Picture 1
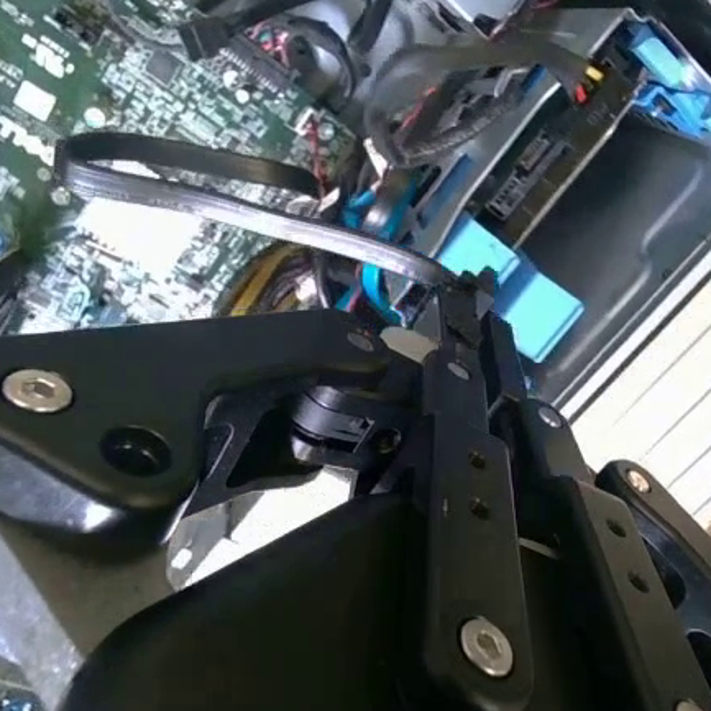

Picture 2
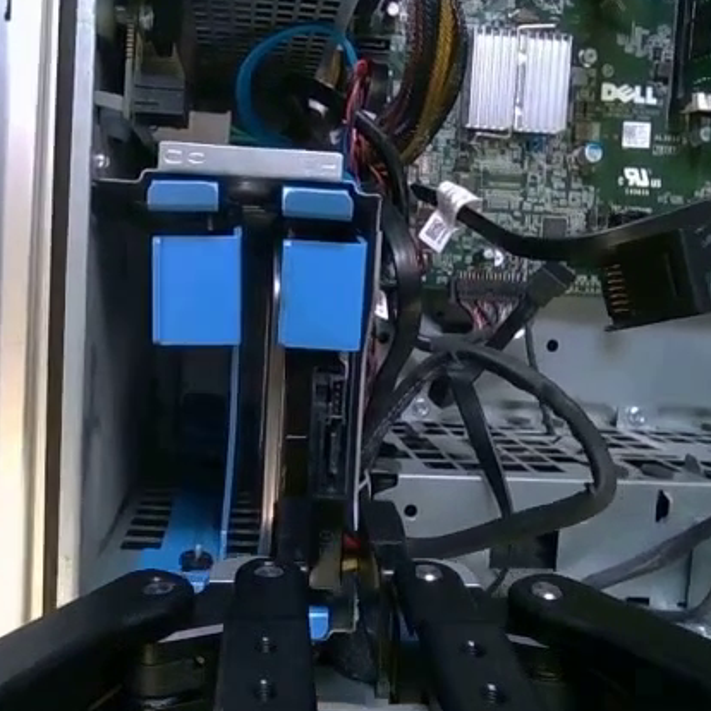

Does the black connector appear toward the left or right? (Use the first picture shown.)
Left.
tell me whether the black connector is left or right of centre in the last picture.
Right.
